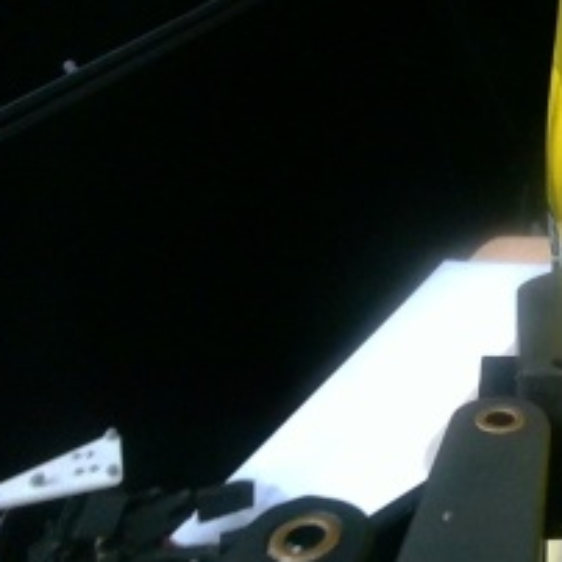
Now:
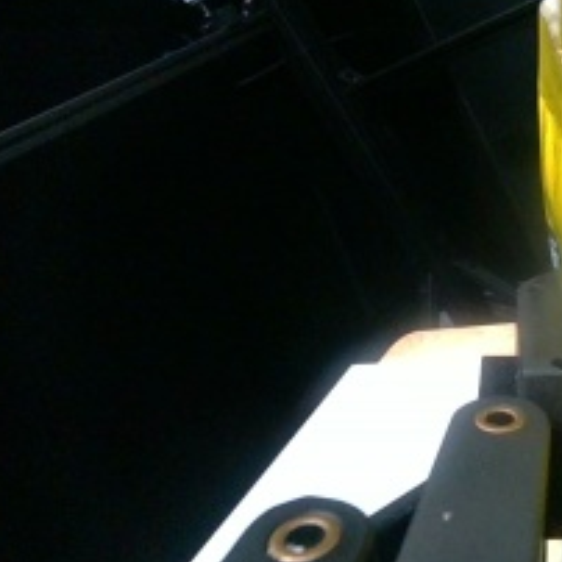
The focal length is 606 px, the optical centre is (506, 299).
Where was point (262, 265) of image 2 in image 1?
[373, 163]
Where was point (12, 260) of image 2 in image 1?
[170, 141]
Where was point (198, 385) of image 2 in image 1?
[312, 266]
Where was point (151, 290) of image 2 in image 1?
[278, 178]
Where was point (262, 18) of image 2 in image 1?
out of view
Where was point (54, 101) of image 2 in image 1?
out of view
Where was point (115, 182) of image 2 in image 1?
[252, 76]
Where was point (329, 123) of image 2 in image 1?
[443, 29]
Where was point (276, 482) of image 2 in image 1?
[377, 349]
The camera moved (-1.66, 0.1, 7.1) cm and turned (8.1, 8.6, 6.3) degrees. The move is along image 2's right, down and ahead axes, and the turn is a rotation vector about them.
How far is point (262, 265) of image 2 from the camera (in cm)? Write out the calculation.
Match in image 1: (373, 163)
Lens distortion: small
With the camera's turn undone = (373, 163) rotated by (-8.1, -8.6, -6.3) degrees = (267, 267)
Parallax in x = 267 - 262 = 5 px, too small to triangulate
Estimated depth: about 120.2 cm
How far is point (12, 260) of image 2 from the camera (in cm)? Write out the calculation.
Match in image 1: (170, 141)
Lens distortion: too large to triangulate
Estimated depth: about 87.0 cm
